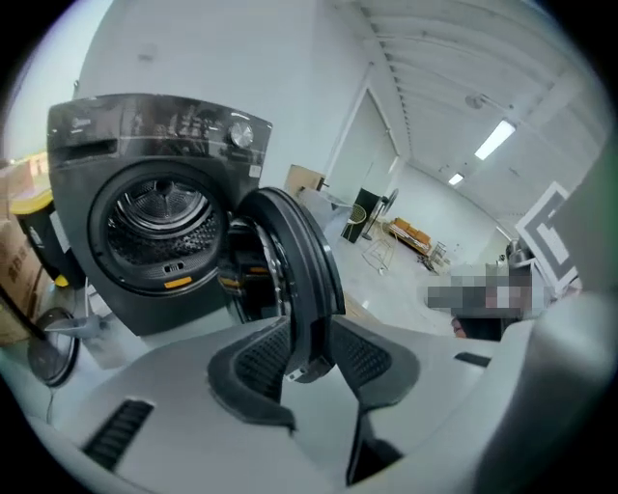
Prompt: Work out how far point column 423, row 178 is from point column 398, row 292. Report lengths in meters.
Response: 4.65 m

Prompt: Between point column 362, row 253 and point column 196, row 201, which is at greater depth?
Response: point column 362, row 253

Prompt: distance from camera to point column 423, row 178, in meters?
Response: 4.14 m

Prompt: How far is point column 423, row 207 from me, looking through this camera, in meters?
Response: 4.37 m

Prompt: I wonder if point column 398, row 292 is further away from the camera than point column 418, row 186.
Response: no

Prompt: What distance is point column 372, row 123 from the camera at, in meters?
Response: 2.01 m

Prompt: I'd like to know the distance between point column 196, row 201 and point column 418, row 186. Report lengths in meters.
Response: 6.14 m

